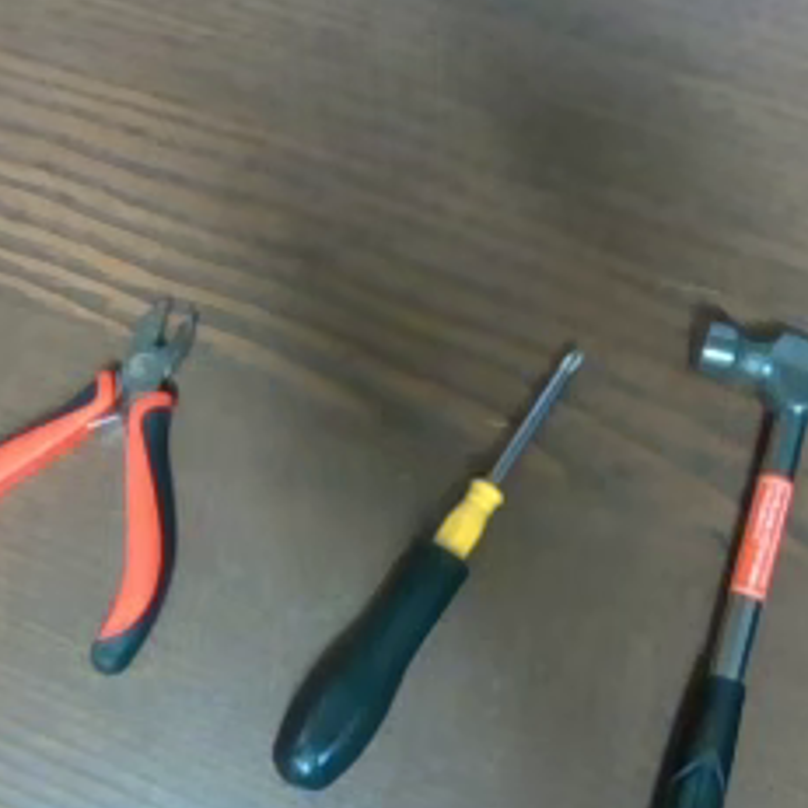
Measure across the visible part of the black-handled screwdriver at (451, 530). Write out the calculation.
Actual span ≈ 15.1 cm
Edge pixels: (293, 780), (569, 346)
Apparent span = √((569 - 293)² + (780 - 346)²) = 514 px
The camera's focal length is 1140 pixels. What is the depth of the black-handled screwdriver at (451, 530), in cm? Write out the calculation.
Depth = focal length × actual span / apparent span = 1140 × 15.1 / 514 = 33.5 cm
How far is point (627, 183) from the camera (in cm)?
35.8
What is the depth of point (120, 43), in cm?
37.8
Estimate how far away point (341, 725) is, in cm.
31.1
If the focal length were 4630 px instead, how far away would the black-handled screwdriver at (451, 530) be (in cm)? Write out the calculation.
Depth = focal length × actual span / apparent span = 4630 × 15.1 / 514 = 136.0 cm
